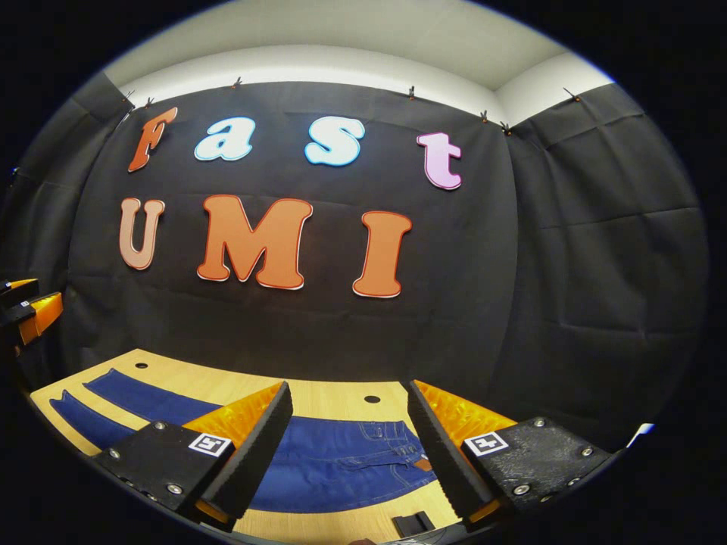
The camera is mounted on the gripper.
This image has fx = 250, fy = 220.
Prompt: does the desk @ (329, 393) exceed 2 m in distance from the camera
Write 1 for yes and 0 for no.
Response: 0

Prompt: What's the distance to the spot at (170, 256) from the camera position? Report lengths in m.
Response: approx. 0.605 m

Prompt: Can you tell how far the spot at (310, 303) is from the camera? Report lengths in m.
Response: approx. 0.733 m

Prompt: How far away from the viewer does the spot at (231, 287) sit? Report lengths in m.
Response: approx. 0.671 m

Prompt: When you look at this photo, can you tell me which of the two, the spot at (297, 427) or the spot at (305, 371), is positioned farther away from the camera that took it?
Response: the spot at (305, 371)

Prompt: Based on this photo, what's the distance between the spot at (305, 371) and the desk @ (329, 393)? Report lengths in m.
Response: approx. 0.128 m

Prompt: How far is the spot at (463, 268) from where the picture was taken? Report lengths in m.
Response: approx. 0.833 m

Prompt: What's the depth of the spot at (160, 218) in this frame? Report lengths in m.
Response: approx. 0.576 m

